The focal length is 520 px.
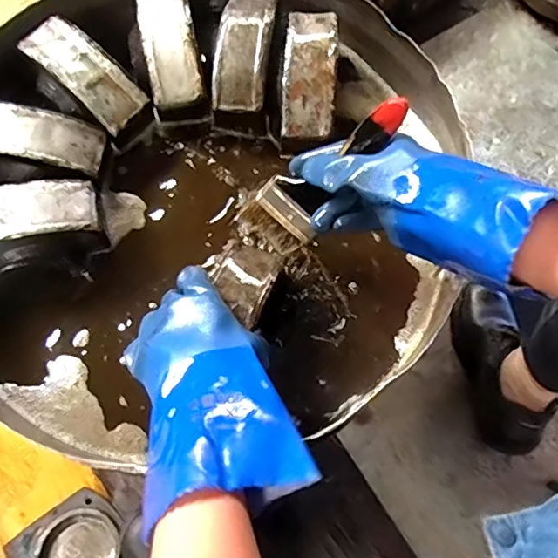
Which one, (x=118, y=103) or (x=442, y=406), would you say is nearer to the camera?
(x=118, y=103)

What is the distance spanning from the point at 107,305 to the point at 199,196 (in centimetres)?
16.2

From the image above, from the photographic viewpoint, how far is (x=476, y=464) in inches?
32.58

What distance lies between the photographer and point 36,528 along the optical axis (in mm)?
803

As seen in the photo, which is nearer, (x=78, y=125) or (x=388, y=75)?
(x=78, y=125)

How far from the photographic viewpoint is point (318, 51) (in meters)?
0.586

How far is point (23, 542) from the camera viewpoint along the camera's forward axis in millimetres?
788

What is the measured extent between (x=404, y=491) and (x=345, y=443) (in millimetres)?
114

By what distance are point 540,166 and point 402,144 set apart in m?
0.703

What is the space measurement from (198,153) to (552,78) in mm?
827

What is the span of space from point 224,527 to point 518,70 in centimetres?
107.3

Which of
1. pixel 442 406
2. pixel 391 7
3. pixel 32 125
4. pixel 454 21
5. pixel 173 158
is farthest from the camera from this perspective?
pixel 454 21

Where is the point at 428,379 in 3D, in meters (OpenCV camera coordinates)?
(0.246, 0.166, 0.860)

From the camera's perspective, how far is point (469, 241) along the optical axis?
367 millimetres

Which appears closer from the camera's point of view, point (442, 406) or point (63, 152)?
point (63, 152)

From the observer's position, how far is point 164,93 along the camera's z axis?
1.950ft

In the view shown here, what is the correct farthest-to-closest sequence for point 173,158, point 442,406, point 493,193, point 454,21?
point 454,21 > point 442,406 > point 173,158 > point 493,193

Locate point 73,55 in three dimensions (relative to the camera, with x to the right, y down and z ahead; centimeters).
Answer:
(-23.2, -25.2, 58.3)

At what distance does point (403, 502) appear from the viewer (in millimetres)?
803

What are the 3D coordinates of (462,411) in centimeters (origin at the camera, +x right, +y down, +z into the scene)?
(29.8, 21.6, 85.0)

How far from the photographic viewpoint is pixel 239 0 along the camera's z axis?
2.052 feet

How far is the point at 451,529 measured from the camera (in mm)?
791

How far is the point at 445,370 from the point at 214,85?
57.6 cm
